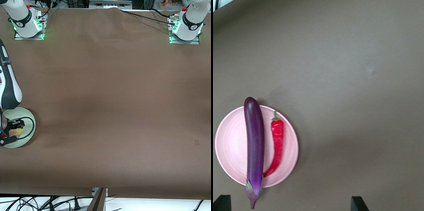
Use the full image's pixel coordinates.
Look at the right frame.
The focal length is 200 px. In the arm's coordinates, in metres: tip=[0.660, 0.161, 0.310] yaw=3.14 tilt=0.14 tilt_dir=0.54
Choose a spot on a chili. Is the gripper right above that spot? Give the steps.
Chili: pixel (276, 147)
Going straight down, the gripper lands at: (316, 127)
Gap right in the picture ≈ -0.091 m
Gap up in the picture ≈ -0.041 m
Picture right, in the arm's axes = (cos(yaw), sin(yaw)) = (cos(3.14), sin(3.14)) = (-1.000, 0.002)
Picture up, in the arm's axes = (-sin(yaw), cos(yaw)) = (-0.002, -1.000)
Move = gap right × picture right + gap up × picture up = -0.091 × (-1.000, 0.002) + (-0.041) × (-0.002, -1.000) = (0.091, 0.041) m
Target = tip + move = (0.660, 0.161) + (0.091, 0.041) = (0.751, 0.202) m
Length of the move = √(0.091² + 0.041²) = 0.100 m
Lined up (within 0.02 m)? 0.100 ≥ 0.02, so no
